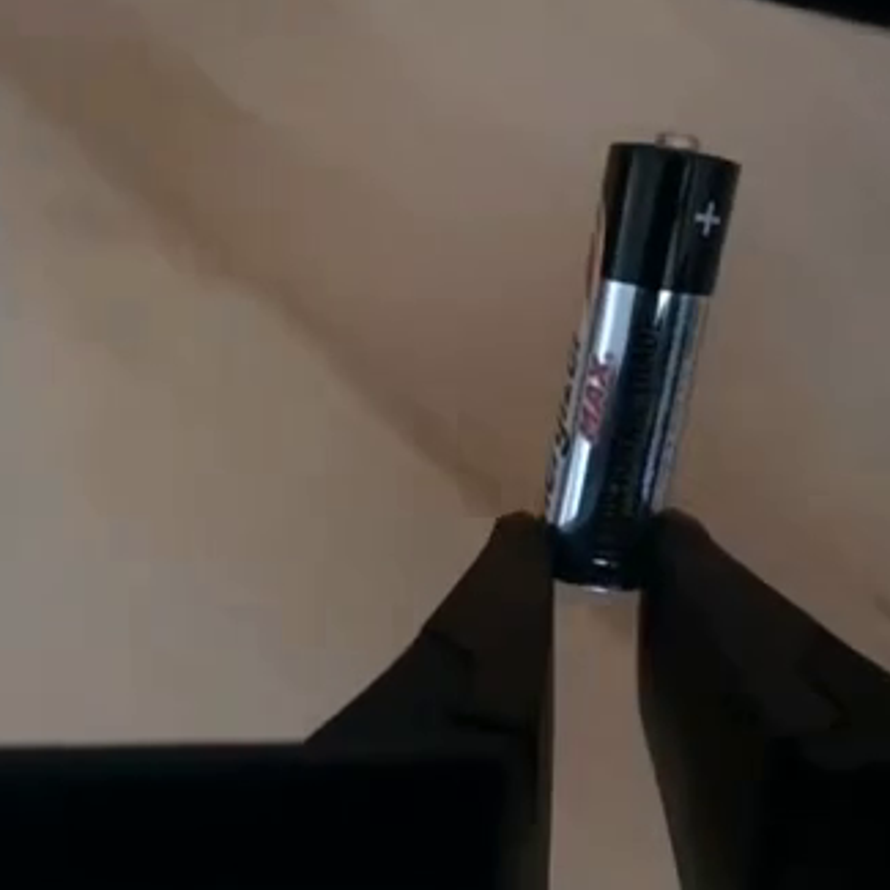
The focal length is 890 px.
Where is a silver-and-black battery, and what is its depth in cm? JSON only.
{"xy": [669, 182], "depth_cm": 9.2}
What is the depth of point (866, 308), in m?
0.120
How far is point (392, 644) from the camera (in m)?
0.139
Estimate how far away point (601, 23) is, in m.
0.121
